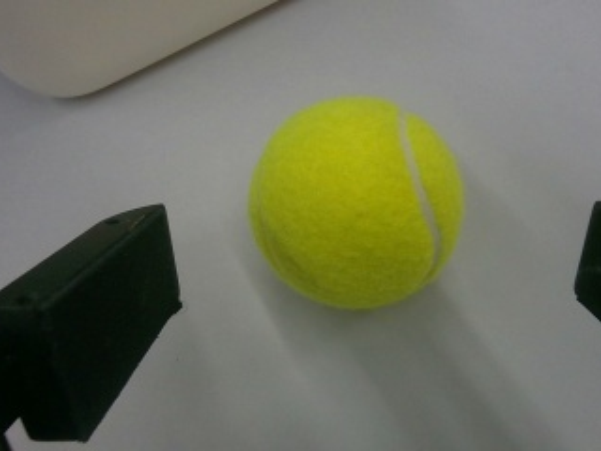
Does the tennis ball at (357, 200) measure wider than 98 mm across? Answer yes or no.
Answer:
no
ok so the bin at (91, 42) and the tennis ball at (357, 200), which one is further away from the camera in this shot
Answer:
the bin
